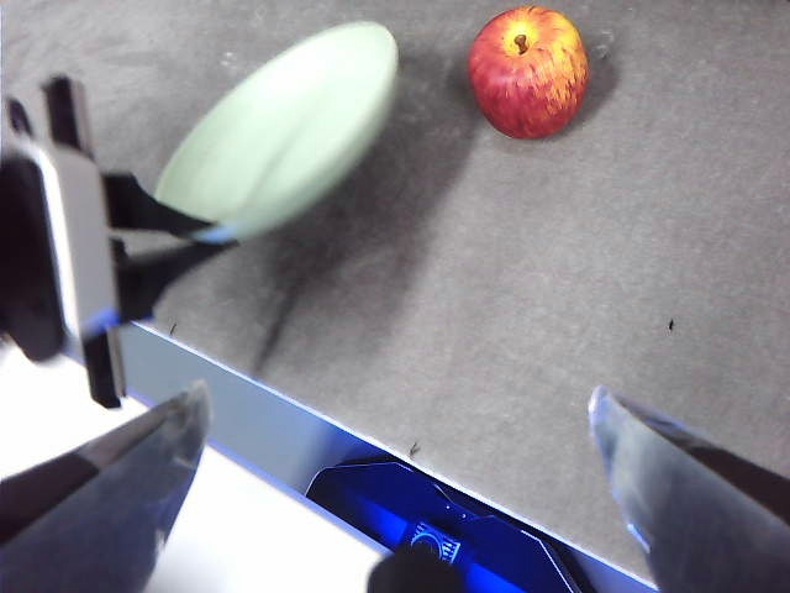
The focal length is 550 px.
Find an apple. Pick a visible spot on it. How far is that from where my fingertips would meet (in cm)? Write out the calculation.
Where the fingertips would meet: pixel (404, 402), depth: about 13.4 cm
Apple: pixel (527, 56), depth: about 32.4 cm
Ahead = object depth - fingertip depth = 32.4 - 13.4 = 19.0 cm
Right of the fingertips: about 7.1 cm
Down from the fingertips: about -16.4 cm
Distance = sqrt(ahead^2 + right^2 + down^2) = sqrt(19.0^2 + 7.1^2 + (-16.4)^2) = 26.1 cm
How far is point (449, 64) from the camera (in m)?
0.422
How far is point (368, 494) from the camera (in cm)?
102.3
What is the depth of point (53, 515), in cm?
7.9
